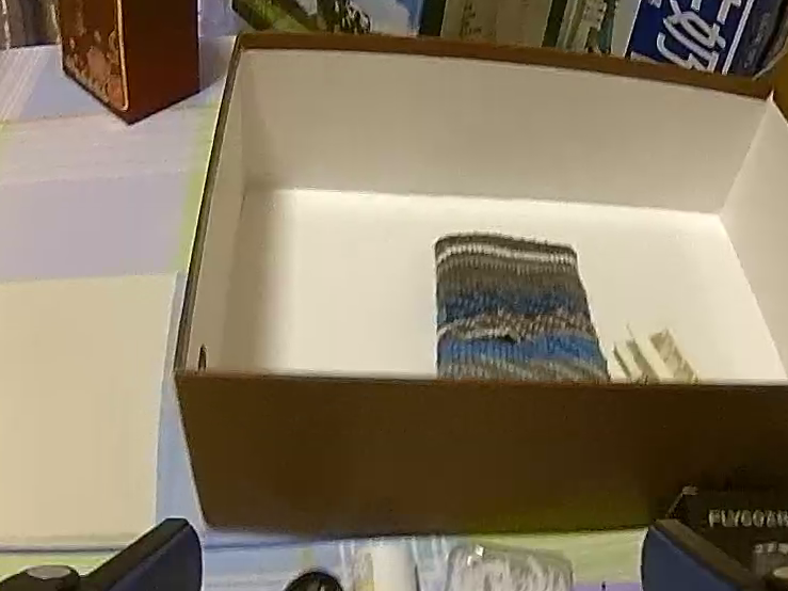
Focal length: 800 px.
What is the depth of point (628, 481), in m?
0.34
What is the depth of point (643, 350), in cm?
45.3
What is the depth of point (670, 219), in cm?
54.1
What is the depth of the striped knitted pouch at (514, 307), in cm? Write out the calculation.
Physical size ≈ 8.7 cm
Endpoints: (436, 307), (589, 307)
Apparent size = 589 − 436 = 153 px
Depth = focal length × physical size / apparent size = 800 × 8.7 / 153 = 45.5 cm
